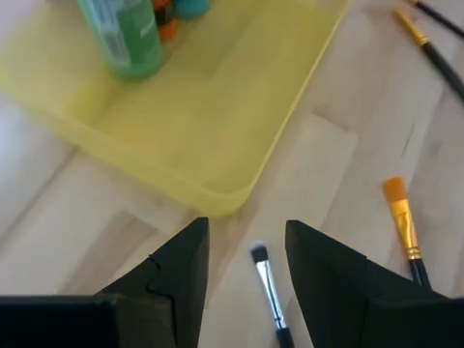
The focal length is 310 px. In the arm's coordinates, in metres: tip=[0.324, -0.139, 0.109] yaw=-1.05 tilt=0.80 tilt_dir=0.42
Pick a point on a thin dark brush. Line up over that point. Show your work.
Thin dark brush: at (268, 289)
Where the gripper would land: (219, 274)
Error right in the image ≈ 0.030 m
Error up in the image ≈ -0.009 m
Image right, in the arm's axes = (cos(yaw), sin(yaw)) = (cos(-1.05), sin(-1.05)) = (0.498, -0.867)
Image up, in the arm's axes = (-sin(yaw), cos(yaw)) = (0.867, 0.498)
Move = error right × image right + error up × image up = 0.030 × (0.498, -0.867) + (-0.009) × (0.867, 0.498) = (0.007, -0.030) m
New position = tip + move = (0.324, -0.139) + (0.007, -0.030) = (0.331, -0.169) m
Length of the move = √(0.007² + (-0.030)²) = 0.031 m
Lined up before moving (within 0.02 m)? 0.031 ≥ 0.02, so no
